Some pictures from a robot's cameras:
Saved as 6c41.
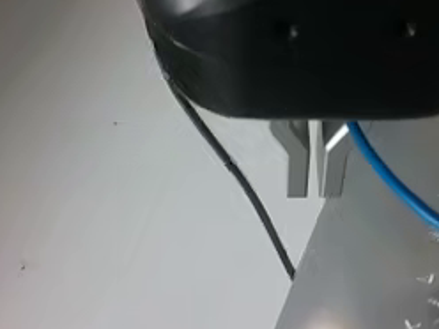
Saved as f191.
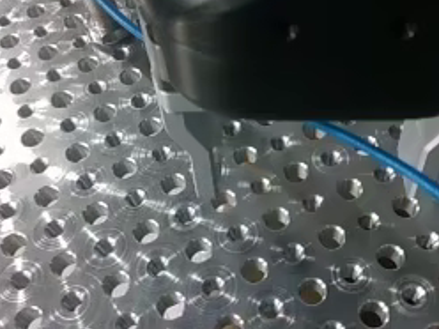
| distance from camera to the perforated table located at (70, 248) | 0.2 meters |
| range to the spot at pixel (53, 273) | 0.2 meters |
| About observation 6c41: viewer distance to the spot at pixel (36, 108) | 1.6 meters |
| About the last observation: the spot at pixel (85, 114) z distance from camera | 0.2 meters |
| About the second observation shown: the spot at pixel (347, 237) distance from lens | 0.2 meters |
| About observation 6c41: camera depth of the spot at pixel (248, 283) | 1.0 meters |
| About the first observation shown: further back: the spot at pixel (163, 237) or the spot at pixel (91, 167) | the spot at pixel (91, 167) |
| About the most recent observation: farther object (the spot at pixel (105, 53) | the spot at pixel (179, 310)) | the spot at pixel (105, 53) |
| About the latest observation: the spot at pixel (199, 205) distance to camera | 0.2 meters |
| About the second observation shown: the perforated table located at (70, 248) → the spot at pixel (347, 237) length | 0.1 meters |
